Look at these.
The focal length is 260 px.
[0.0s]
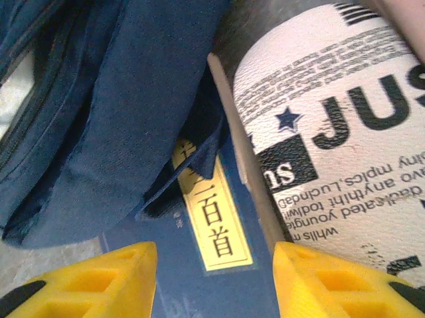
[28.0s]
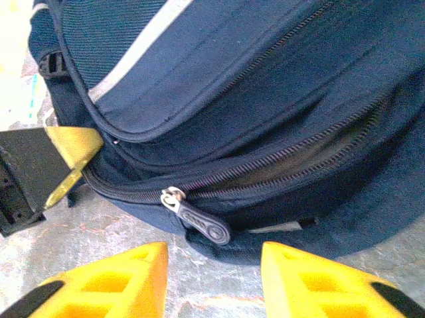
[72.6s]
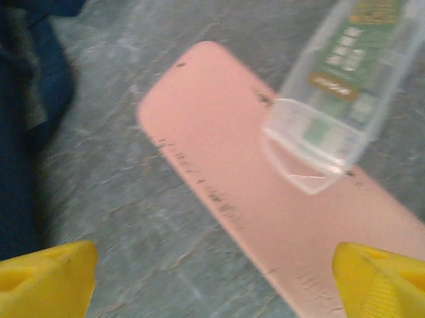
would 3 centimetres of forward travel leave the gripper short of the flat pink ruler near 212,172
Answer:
yes
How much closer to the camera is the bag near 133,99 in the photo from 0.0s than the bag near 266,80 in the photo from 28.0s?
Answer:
4.5 centimetres
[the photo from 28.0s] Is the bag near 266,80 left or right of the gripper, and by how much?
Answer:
right: 2.7 centimetres
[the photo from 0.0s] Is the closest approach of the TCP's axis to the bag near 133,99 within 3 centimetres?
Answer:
no
